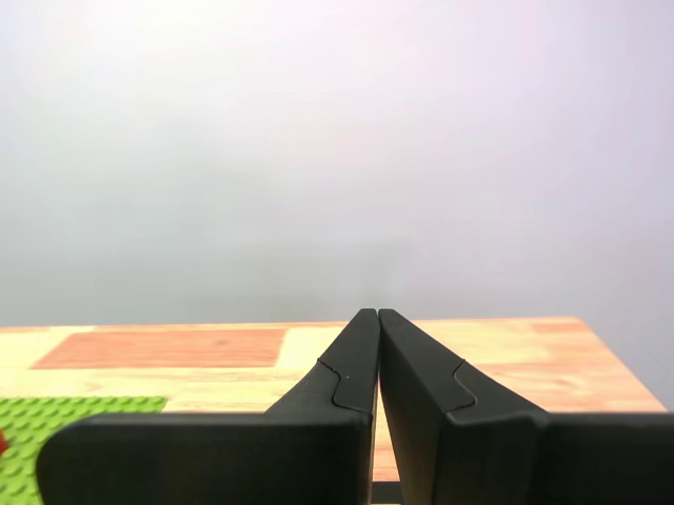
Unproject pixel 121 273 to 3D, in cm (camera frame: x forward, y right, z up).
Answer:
(111.9, -60.2, -5.6)

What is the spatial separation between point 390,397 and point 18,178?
1285 millimetres

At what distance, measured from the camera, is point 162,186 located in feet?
3.362

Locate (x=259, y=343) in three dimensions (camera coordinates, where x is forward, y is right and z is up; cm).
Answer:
(49.5, -10.0, -10.9)

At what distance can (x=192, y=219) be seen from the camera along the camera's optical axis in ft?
3.452

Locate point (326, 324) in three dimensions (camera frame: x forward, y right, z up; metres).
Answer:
(0.526, -0.021, -0.091)

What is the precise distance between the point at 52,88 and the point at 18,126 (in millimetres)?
138

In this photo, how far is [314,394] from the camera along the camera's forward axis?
6.2 centimetres

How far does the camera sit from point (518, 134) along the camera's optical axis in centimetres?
93.1

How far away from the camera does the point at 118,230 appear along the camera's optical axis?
1075 millimetres

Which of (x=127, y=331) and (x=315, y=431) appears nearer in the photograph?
(x=315, y=431)

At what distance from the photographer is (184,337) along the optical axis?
1.695 ft

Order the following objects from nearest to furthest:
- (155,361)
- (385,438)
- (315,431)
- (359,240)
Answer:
(315,431) < (385,438) < (155,361) < (359,240)

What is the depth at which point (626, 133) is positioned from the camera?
915mm

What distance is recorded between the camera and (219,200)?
3.376 feet

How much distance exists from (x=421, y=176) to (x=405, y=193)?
0.177ft

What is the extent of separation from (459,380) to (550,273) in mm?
1100

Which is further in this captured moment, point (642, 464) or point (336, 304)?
point (336, 304)

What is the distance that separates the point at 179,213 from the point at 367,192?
0.475m

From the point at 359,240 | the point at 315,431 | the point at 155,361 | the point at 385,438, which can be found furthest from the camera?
the point at 359,240

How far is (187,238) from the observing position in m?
1.072

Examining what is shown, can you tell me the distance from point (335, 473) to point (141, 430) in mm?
17

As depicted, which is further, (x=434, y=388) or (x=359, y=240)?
(x=359, y=240)
